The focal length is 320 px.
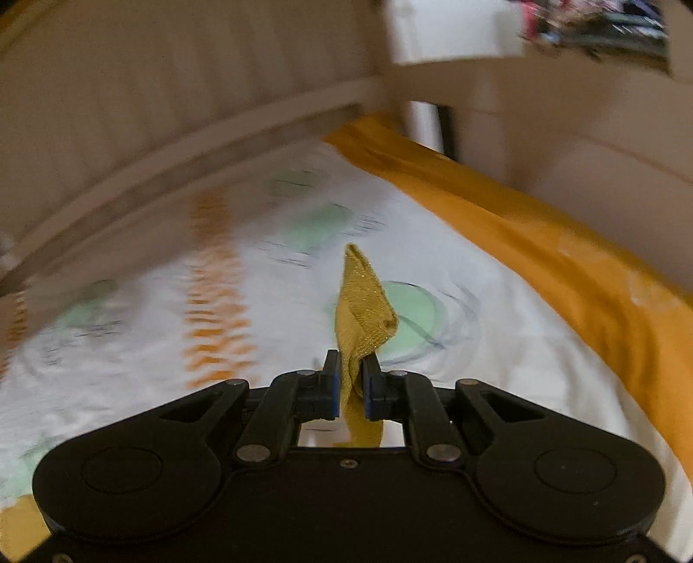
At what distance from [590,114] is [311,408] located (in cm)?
43.9

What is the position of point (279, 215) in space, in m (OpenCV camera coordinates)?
(-0.139, -0.136, 0.611)

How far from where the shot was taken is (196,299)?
46.7 cm

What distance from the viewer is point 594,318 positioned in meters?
0.237

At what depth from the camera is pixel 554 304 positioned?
274 mm

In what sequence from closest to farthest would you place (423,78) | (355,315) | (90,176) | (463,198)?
1. (355,315)
2. (463,198)
3. (423,78)
4. (90,176)

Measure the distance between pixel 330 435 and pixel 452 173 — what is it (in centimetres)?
47.6

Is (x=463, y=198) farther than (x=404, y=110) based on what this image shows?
No

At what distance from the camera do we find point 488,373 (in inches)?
10.06

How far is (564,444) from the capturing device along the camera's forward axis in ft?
0.168

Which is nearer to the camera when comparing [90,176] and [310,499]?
[310,499]

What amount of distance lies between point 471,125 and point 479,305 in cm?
41.8

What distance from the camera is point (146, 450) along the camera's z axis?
0.163ft

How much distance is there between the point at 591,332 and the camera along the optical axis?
0.234 metres

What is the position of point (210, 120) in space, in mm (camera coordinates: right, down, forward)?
(-396, -463, 766)

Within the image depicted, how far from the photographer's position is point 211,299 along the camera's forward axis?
0.459 m

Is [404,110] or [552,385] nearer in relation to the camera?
[552,385]

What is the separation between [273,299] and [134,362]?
24.1 cm

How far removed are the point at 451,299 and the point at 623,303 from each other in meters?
0.182

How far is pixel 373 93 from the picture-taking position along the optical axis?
0.799 metres

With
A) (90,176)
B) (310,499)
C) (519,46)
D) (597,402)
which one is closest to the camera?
(310,499)

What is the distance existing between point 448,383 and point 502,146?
1.435ft

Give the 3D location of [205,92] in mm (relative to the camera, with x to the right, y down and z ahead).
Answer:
(-405, -534, 720)
